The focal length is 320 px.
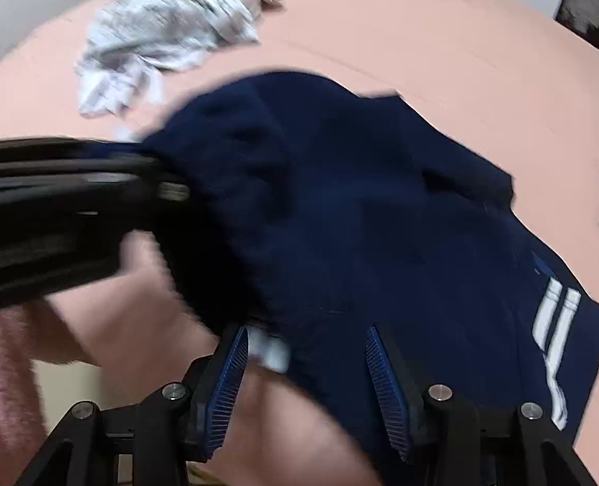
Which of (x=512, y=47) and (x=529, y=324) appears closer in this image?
(x=529, y=324)

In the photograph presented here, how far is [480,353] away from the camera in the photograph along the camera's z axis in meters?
0.156

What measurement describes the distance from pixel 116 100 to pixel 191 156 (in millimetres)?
271

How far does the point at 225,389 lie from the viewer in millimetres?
83

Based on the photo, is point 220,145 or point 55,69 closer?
point 220,145

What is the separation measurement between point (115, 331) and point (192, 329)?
0.055 metres

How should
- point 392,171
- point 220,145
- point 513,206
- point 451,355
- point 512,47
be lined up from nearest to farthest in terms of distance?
1. point 220,145
2. point 451,355
3. point 392,171
4. point 513,206
5. point 512,47

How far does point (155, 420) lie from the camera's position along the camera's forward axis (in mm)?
62

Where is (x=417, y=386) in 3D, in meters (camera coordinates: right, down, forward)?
(0.032, 0.039, 0.077)

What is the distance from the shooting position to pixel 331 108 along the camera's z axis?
0.171 m

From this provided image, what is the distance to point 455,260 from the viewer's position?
181 mm

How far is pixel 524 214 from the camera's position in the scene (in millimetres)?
217

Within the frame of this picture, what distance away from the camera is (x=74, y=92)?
1.042 feet

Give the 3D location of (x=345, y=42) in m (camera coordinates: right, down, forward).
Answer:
(0.058, -0.260, 0.353)

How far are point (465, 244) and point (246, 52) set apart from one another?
0.332 meters

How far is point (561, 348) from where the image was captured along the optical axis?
15.9cm

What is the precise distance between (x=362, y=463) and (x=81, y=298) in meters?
0.207
